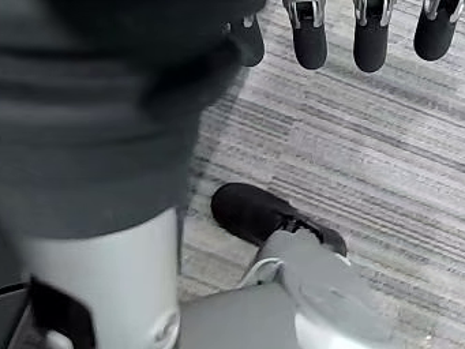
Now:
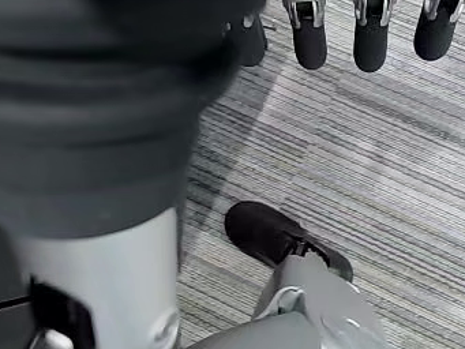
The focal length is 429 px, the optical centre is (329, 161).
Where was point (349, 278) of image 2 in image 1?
[343, 253]
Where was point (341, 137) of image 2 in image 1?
[327, 111]
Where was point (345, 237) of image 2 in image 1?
[336, 213]
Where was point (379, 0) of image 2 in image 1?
on the gripper
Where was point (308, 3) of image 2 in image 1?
on the gripper
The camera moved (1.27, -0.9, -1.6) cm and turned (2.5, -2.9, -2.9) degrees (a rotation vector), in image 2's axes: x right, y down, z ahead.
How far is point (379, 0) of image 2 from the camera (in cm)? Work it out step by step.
Same point in image 1: it moves with the camera, so can't triangulate
Depth by eye ≈ 15.0 cm
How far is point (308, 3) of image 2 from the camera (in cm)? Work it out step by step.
Same point in image 1: it moves with the camera, so can't triangulate
Depth by eye ≈ 15.7 cm
